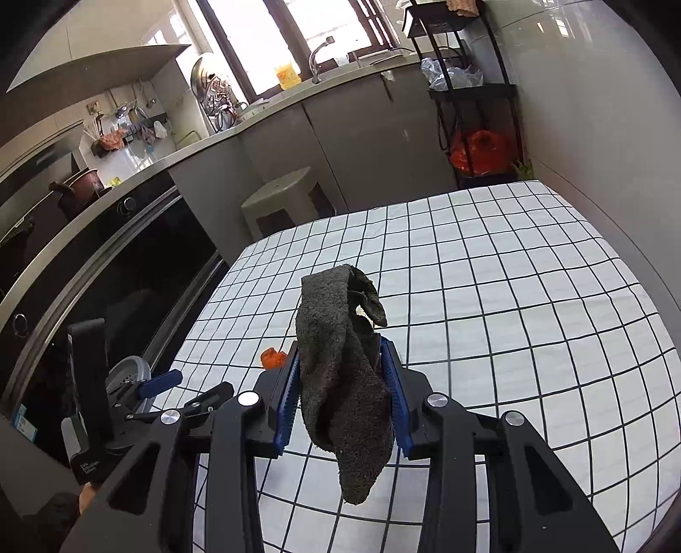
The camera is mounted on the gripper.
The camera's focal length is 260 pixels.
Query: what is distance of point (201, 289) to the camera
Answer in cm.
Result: Approximately 79.0cm.
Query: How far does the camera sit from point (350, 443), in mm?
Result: Depth: 86mm.
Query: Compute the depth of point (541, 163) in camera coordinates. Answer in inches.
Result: 19.4in or so.
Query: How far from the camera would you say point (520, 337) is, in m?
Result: The depth is 0.194m.
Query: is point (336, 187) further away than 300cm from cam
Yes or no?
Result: no
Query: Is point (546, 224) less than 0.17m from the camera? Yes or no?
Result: no
